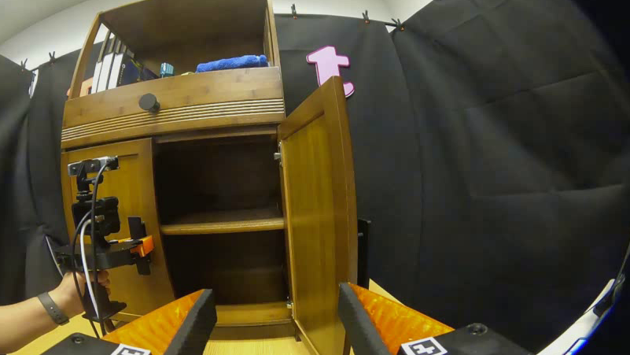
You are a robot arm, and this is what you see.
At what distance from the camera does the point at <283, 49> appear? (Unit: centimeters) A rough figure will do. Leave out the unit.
98

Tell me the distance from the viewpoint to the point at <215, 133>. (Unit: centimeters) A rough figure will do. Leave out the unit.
48

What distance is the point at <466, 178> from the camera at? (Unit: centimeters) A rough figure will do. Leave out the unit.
92

